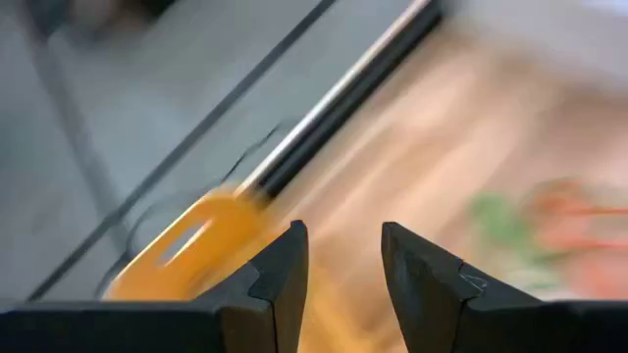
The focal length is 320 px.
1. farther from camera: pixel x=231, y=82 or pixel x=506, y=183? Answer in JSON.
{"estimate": "pixel x=231, y=82"}
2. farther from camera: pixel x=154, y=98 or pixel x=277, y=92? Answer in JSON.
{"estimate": "pixel x=154, y=98"}
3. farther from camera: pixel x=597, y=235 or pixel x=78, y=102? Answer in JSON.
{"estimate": "pixel x=78, y=102"}
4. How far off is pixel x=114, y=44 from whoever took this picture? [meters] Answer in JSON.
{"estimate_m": 2.13}
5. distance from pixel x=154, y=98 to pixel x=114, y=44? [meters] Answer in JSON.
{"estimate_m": 0.74}
